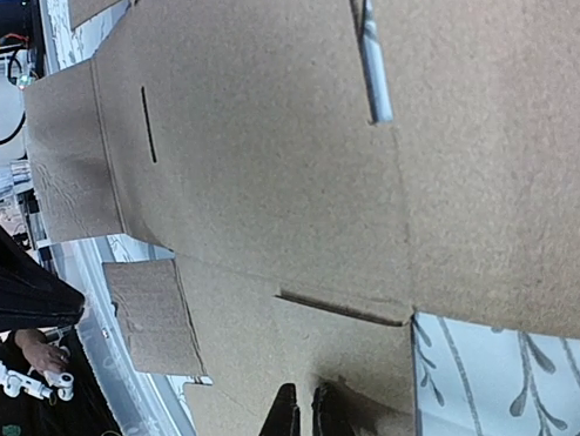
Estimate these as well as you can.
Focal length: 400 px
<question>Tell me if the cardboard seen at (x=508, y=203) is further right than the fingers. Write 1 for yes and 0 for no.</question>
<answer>1</answer>
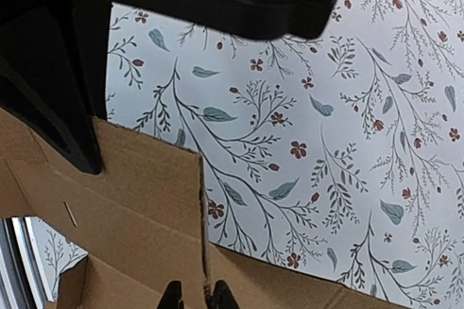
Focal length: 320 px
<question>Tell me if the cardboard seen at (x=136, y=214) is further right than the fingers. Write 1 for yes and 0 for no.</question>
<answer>0</answer>
